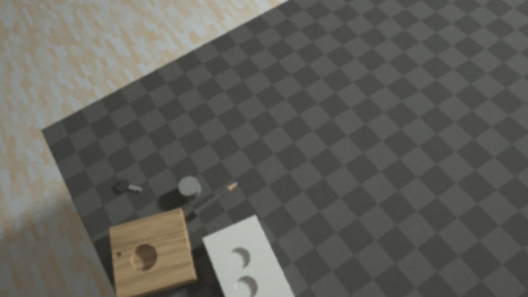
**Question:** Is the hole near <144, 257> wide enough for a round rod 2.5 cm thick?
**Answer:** yes

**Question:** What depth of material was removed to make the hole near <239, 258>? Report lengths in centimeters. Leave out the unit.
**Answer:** 0.5

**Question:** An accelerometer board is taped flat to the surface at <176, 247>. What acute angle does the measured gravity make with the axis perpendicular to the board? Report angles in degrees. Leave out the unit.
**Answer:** 0

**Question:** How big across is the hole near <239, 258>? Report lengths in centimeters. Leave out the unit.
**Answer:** 2.8

